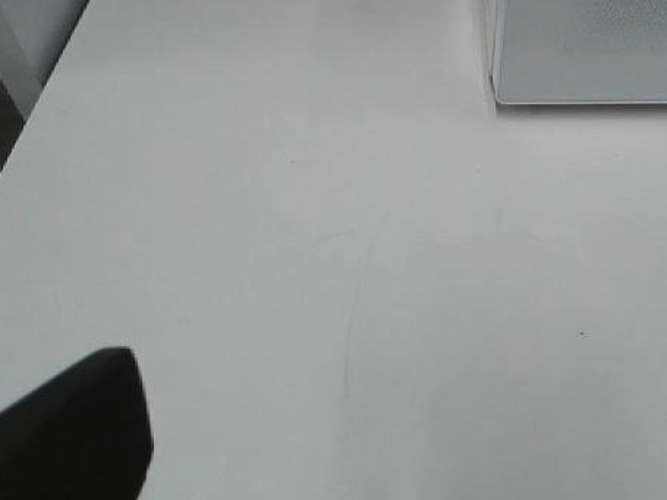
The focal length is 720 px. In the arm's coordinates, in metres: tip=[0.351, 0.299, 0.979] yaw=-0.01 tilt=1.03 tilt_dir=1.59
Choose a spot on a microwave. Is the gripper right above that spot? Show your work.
Microwave: pixel (620, 10)
Going straight down, the gripper lands: below the picture
Error right in the picture ≈ 0.118 m
Error up in the picture ≈ 0.359 m
Picture right, in the arm's axes = (cos(yaw), sin(yaw)) = (cos(-0.01), sin(-0.01)) = (1.000, -0.010)
Picture up, in the arm's axes = (-sin(yaw), cos(yaw)) = (0.010, 1.000)
Move = error right × picture right + error up × picture up = 0.118 × (1.000, -0.010) + 0.359 × (0.010, 1.000) = (0.122, 0.358) m
Goal = tip + move = (0.351, 0.299) + (0.122, 0.358) = (0.473, 0.657) m
Distance to move = √(0.122² + 0.358²) = 0.378 m
Lined up (within 0.02 m)? 0.378 ≥ 0.02, so no
